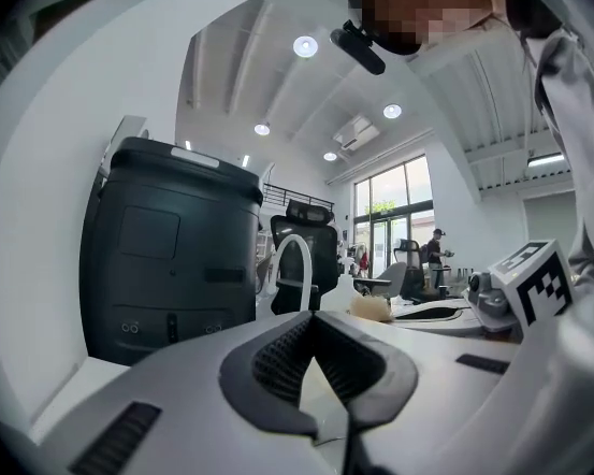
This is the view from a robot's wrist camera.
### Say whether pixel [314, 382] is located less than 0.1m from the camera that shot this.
No.

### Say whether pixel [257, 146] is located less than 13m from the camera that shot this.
Yes.

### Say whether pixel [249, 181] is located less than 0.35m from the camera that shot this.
No.

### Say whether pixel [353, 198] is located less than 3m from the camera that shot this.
No.

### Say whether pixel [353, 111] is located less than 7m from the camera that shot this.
Yes.

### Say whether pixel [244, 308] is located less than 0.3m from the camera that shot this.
No.

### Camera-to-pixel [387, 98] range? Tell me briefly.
3.30m, roughly.

